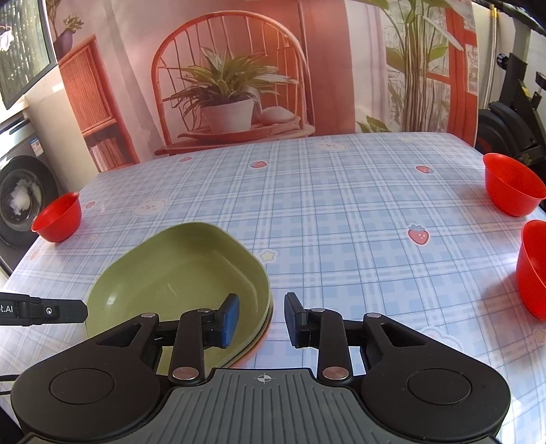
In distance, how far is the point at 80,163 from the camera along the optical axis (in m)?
1.10

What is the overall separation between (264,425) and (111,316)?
18.6 cm

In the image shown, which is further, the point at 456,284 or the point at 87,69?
the point at 87,69

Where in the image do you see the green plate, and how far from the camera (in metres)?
(177,277), 0.206 metres

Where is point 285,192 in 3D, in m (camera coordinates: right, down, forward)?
(0.032, -0.062, 0.340)

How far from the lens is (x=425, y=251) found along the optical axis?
0.725 feet

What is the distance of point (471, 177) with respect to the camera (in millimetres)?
296

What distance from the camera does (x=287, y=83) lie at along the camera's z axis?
552 mm

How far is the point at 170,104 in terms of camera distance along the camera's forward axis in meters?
0.60

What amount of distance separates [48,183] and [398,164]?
1.59m

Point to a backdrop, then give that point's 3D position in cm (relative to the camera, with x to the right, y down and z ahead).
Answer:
[222, 85], at (-10.1, -38.7, 56.3)

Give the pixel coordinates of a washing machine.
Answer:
(20,202)

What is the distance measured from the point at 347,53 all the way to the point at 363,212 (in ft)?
1.54

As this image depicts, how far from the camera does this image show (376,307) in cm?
19.1

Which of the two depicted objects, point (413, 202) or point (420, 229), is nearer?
point (420, 229)

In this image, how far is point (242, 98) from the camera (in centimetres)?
58.5

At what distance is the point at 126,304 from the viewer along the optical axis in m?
0.19

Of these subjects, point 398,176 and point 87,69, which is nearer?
point 398,176

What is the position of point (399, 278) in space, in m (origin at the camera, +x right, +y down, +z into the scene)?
(0.125, 0.037, 0.206)

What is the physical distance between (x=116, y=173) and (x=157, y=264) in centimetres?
48.6
